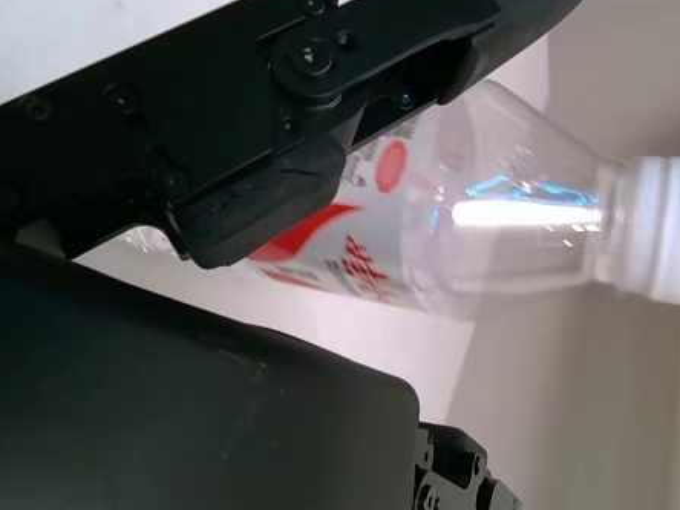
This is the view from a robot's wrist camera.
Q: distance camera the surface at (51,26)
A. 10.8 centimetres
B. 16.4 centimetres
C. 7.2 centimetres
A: B.
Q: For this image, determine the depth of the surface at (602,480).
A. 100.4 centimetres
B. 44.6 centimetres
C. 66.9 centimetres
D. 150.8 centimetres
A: C.
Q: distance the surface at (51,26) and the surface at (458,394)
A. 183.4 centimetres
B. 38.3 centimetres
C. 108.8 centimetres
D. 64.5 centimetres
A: D.
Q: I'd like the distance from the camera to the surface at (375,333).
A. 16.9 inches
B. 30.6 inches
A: A.
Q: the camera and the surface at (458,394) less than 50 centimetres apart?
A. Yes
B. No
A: B.
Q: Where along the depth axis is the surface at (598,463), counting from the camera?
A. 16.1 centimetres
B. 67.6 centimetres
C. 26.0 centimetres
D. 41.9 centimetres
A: B.
